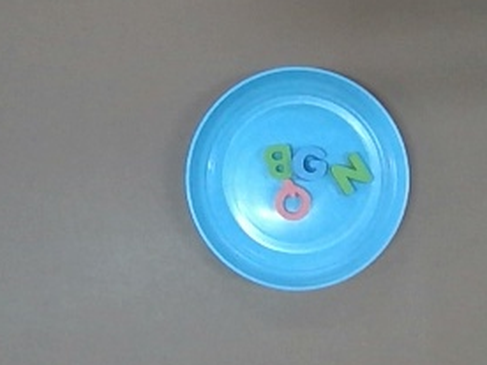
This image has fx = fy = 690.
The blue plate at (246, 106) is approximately 0.197 m in width.
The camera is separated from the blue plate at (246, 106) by 0.621 m.
